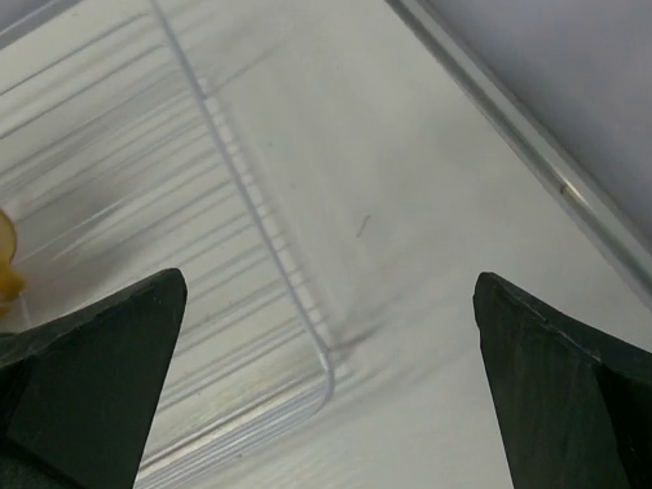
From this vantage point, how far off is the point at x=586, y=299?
The camera is 321 mm from the point at x=586, y=299.
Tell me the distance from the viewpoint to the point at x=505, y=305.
Estimated at 121 mm.
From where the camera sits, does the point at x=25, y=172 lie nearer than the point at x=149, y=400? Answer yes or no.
no
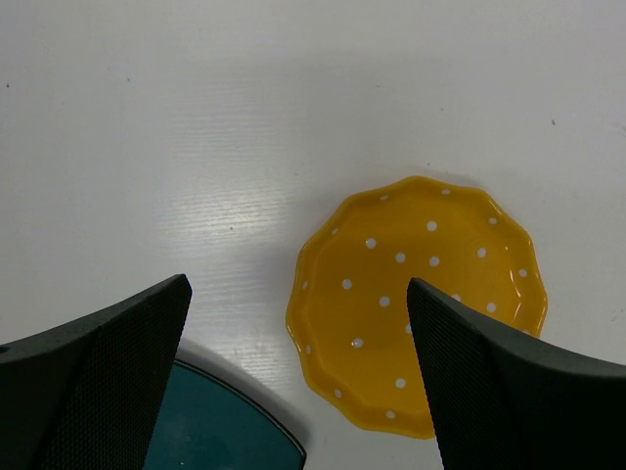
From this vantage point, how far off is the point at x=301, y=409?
The camera is 304 mm from the point at x=301, y=409.
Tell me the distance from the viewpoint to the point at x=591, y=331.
Estimated at 308 mm.
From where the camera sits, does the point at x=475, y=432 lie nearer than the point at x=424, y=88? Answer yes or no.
yes
